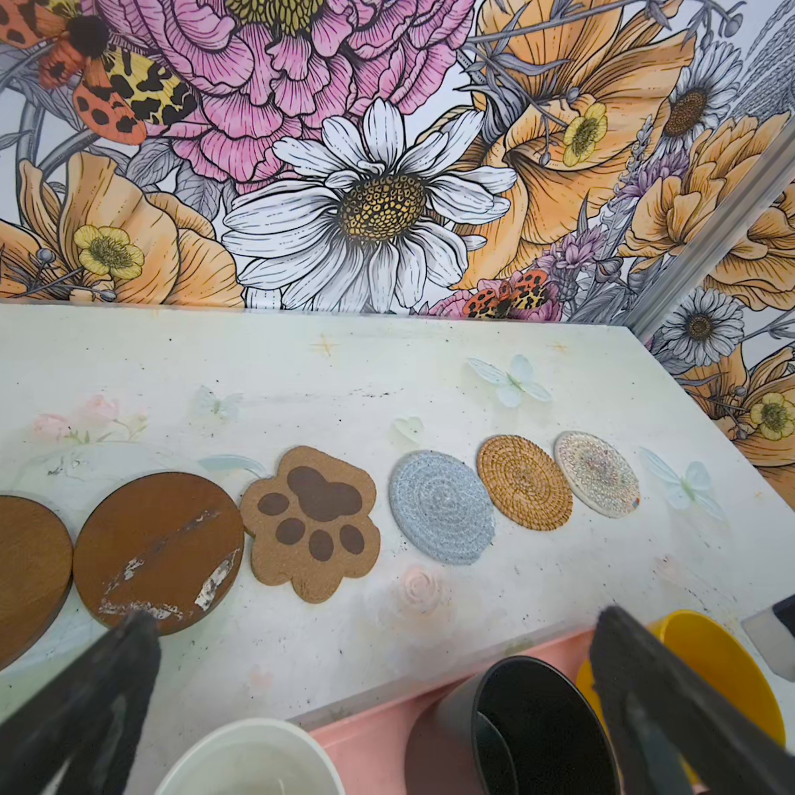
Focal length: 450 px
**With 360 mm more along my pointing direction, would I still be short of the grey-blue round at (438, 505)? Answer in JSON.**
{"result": false}

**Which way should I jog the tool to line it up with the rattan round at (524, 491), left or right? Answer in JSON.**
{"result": "right"}

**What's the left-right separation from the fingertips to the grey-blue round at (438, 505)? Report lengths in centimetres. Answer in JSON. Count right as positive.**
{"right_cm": 6.0}

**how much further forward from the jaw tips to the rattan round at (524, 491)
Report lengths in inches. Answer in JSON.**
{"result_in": 11.9}

